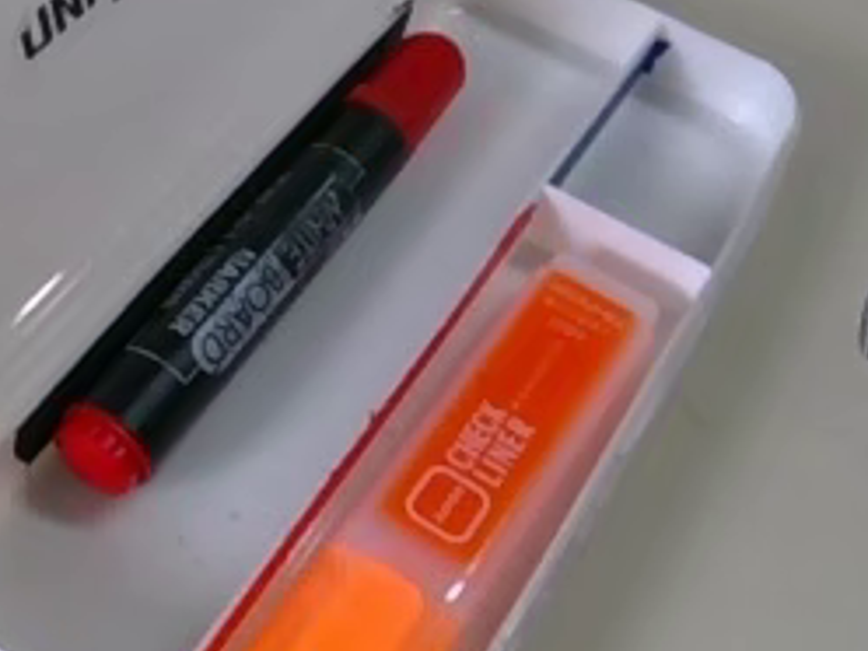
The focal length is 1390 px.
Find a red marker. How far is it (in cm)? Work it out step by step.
Position in the image: (166, 376)
Edges: (229, 229), (301, 289)
Size in the image = √((301 − 229)² + (289 − 229)²) = 94 px
True size ≈ 1.7 cm
Distance from the camera = focal length × true size ÷ size in the image = 1390 × 1.7 ÷ 94 = 25.1 cm
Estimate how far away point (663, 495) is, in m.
0.246
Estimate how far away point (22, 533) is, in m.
0.227
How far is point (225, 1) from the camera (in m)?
0.264
